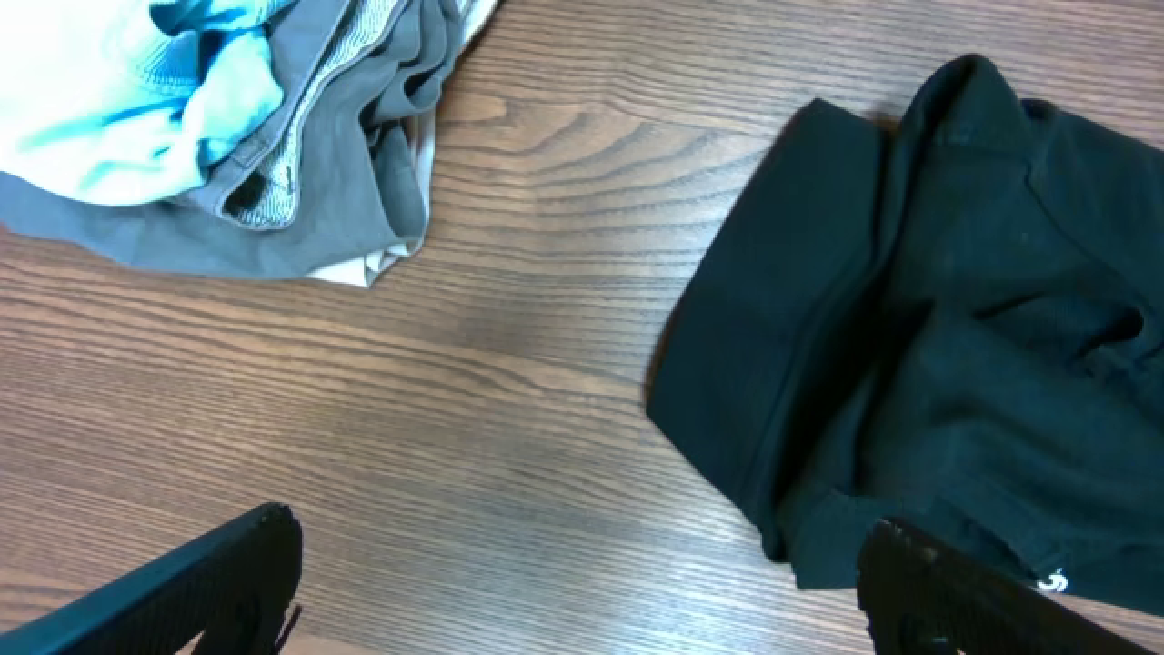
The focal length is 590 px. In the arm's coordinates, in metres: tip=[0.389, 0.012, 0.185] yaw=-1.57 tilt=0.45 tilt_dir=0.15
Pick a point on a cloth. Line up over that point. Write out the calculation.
Cloth: at (912, 375)
Going straight down, the gripper lands at: (608, 394)
Offset right in the picture ≈ 0.111 m
Offset up in the picture ≈ 0.017 m
Picture right, in the arm's axes = (cos(yaw), sin(yaw)) = (cos(-1.57), sin(-1.57)) = (0.001, -1.000)
Picture up, in the arm's axes = (-sin(yaw), cos(yaw)) = (1.000, 0.001)
Move = offset right × picture right + offset up × picture up = 0.111 × (0.001, -1.000) + 0.017 × (1.000, 0.001) = (0.017, -0.111) m
Goal = tip + move = (0.389, 0.012) + (0.017, -0.111) = (0.406, -0.099) m
Distance to move = √(0.017² + (-0.111)²) = 0.112 m
Lined up already (within 0.02 m)? 0.112 ≥ 0.02, so no
